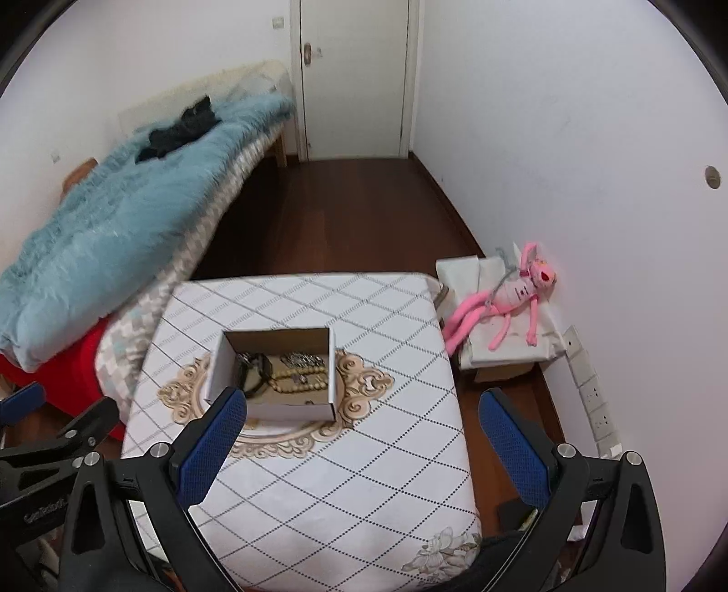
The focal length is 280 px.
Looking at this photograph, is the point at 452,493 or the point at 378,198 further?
the point at 378,198

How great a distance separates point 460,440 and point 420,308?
24.8cm

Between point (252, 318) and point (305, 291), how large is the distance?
0.375 ft

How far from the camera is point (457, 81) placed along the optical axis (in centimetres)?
105.0

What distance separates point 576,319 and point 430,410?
1.890 feet

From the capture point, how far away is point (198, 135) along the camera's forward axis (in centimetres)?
106.5

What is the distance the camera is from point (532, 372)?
84.1 centimetres

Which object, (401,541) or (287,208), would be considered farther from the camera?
(287,208)

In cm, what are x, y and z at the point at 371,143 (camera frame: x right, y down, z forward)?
(8.2, -135.4, 199.9)

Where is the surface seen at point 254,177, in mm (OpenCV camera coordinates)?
(-822, -1011, 1872)

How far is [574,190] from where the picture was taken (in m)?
0.558

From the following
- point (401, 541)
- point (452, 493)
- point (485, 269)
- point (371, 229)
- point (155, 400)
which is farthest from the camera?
point (371, 229)

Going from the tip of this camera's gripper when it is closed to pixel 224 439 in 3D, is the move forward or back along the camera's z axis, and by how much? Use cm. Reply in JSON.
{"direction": "back", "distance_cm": 4.4}

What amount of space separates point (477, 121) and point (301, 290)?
3.744 ft

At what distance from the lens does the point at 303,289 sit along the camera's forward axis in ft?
1.765

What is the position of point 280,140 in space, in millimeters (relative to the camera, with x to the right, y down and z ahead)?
(-616, -1285, 1798)

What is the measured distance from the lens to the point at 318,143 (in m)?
1.957

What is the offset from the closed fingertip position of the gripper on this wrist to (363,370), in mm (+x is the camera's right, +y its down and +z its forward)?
(2, 57, 302)

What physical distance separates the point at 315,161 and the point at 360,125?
1.554ft

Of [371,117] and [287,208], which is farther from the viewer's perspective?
[371,117]

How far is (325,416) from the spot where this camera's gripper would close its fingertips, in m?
0.263

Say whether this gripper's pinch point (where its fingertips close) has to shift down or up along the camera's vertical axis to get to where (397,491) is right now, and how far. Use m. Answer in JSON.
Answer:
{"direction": "down", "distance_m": 0.202}

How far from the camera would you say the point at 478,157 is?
3.515 feet

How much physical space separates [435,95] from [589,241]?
144.2 cm

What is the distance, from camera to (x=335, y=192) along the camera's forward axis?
1.677 metres

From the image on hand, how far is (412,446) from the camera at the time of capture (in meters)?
0.353

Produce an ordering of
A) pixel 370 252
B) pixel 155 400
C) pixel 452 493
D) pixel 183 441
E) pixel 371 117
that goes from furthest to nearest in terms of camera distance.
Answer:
pixel 371 117, pixel 370 252, pixel 155 400, pixel 452 493, pixel 183 441
